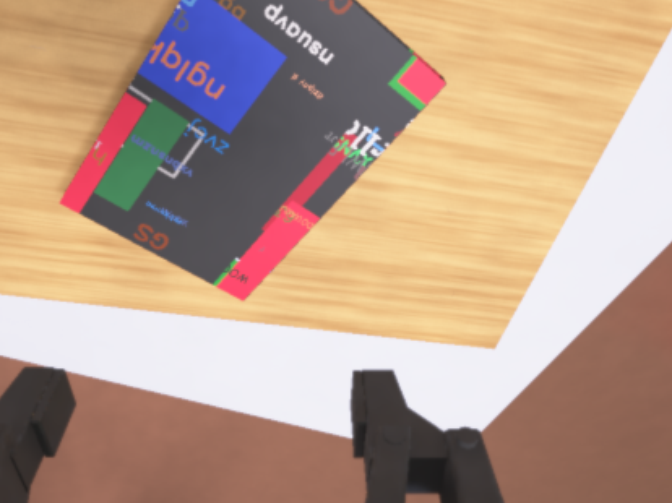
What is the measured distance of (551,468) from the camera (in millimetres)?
1898

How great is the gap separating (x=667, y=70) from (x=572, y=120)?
0.050m

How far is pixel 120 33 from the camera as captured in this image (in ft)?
0.934

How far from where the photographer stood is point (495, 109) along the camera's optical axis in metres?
0.321

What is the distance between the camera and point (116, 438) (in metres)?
1.671

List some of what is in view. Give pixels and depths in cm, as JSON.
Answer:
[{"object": "book", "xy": [249, 112], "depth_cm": 30.1}]

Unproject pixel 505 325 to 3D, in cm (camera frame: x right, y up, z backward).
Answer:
(12.0, -5.3, -41.9)

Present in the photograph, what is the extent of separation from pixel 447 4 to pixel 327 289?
0.183 meters

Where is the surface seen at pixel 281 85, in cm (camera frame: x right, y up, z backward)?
(-2.7, 8.1, -29.4)

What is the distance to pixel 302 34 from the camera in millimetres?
281

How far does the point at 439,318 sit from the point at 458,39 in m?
0.188

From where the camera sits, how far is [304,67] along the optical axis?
0.951ft

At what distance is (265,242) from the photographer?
1.147 ft

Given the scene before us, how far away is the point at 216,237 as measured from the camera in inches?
13.60
